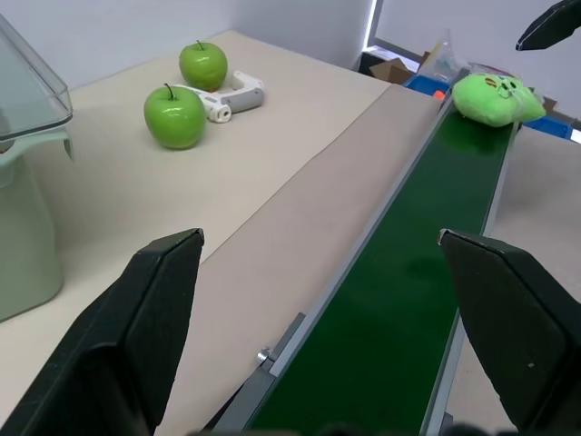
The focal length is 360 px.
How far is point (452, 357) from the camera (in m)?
0.225
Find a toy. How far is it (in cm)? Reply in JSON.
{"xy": [493, 100], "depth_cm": 47.1}
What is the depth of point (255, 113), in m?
0.562
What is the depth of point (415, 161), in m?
0.402
